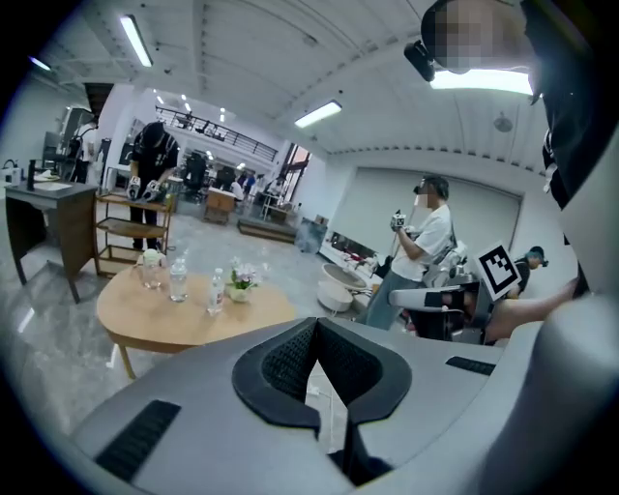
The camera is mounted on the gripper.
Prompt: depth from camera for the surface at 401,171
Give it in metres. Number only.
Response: 2.60

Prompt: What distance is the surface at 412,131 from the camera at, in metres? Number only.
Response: 1.70

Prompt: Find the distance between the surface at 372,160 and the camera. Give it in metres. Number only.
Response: 2.92

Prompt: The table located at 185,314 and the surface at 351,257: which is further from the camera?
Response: surface at 351,257

